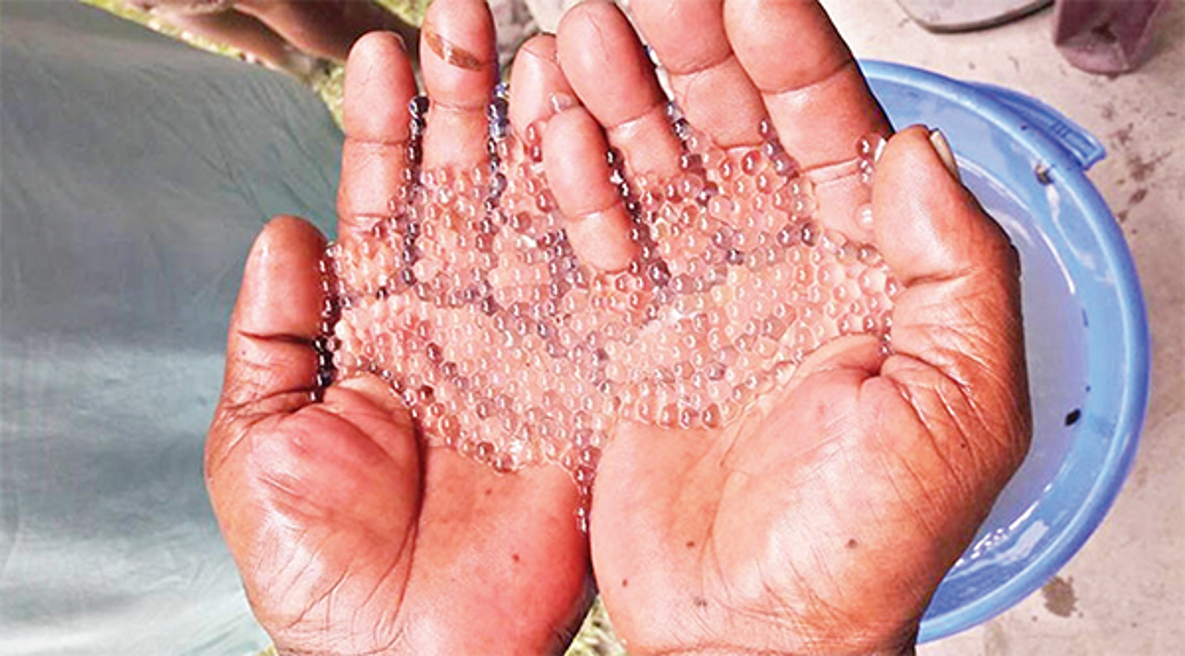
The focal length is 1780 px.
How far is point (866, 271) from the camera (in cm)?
80.9
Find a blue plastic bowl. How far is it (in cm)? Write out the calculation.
Pixel: (1055, 330)
Edges: (1016, 93), (1059, 568)
Apparent span = sqrt((1059 - 1016)**2 + (568 - 93)**2) = 477 px
Actual span ~ 27.0 cm
Depth = focal length * actual span / apparent span = 1780 * 27.0 / 477 = 100.8 cm
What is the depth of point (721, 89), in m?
0.840
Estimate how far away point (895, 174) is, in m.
0.757
